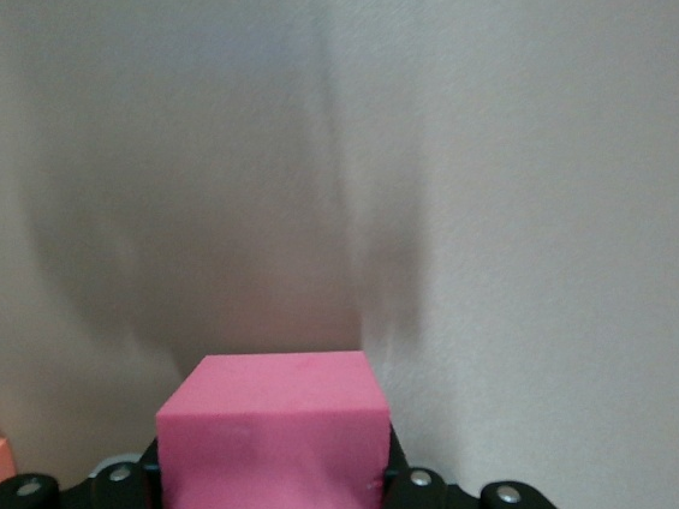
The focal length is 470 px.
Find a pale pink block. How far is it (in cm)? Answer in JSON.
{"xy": [274, 441], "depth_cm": 11.4}
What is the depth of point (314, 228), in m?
0.17
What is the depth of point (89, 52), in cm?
15.9
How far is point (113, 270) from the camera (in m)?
0.18
